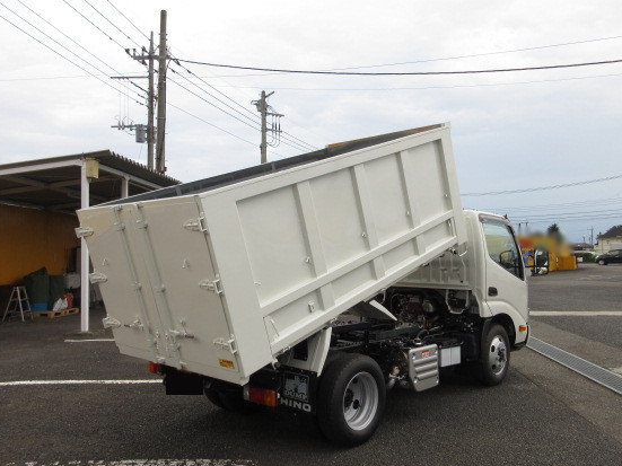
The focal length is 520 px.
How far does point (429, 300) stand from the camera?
6.92 meters

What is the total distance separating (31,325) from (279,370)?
1049cm

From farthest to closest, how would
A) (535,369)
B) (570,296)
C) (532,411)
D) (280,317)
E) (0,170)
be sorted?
(570,296)
(0,170)
(535,369)
(532,411)
(280,317)

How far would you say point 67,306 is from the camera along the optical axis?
14.8 meters

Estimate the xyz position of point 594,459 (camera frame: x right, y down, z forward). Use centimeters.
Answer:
(240, 192, 438)

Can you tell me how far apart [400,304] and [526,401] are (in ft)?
6.62

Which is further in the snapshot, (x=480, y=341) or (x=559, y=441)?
(x=480, y=341)

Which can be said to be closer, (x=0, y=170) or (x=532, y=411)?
(x=532, y=411)

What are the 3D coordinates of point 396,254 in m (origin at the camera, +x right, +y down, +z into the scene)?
(0.87, 0.22, 5.25)

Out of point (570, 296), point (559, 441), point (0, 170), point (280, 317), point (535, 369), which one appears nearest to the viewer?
point (280, 317)

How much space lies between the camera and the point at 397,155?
531 cm

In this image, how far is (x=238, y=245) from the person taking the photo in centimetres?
373

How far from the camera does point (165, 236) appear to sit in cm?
393

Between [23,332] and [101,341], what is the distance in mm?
2615

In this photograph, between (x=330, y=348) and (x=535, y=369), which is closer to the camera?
(x=330, y=348)

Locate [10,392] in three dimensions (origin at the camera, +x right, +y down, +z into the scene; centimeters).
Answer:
(-387, 205, 675)

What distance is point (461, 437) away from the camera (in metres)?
4.93

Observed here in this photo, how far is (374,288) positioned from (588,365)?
4959 millimetres

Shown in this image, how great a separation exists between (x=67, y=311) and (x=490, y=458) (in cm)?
1342

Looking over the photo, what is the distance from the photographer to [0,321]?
13633 millimetres

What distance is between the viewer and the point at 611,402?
6.06 metres

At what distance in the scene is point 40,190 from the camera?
13792 mm

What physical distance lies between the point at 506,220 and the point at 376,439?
3.81 metres
